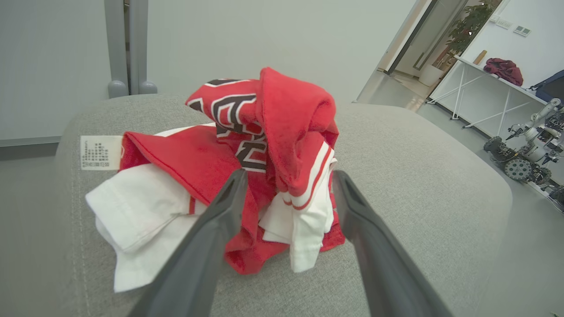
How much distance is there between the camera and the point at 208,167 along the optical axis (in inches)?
5.88

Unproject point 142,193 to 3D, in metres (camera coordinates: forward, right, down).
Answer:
(0.149, -0.097, 0.025)

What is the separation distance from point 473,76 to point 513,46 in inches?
21.78

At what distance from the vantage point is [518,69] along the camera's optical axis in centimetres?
251.0

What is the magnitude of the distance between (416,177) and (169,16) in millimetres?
647

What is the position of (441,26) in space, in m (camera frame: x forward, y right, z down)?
(3.712, 2.834, -2.332)

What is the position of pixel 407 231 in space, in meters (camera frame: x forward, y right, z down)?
(0.291, 0.170, 0.101)

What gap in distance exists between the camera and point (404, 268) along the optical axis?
60mm

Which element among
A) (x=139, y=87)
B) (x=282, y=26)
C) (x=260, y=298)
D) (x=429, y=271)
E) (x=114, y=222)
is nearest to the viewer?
(x=114, y=222)

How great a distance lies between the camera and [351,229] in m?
0.082

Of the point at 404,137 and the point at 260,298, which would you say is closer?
the point at 260,298

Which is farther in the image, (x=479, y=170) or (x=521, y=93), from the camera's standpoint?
(x=521, y=93)

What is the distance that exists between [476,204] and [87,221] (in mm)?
647

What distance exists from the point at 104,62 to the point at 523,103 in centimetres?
407.4

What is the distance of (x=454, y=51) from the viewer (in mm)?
3588

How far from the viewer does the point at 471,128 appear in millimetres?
3200

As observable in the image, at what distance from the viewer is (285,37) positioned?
0.690 m

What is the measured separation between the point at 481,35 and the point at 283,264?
421.4cm

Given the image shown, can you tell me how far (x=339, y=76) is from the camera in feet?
3.125

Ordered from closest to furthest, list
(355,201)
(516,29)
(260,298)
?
(355,201) → (260,298) → (516,29)

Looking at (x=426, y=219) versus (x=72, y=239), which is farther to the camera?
(x=426, y=219)

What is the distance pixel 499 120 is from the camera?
282.9 cm

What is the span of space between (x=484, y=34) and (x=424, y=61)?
128.1 cm
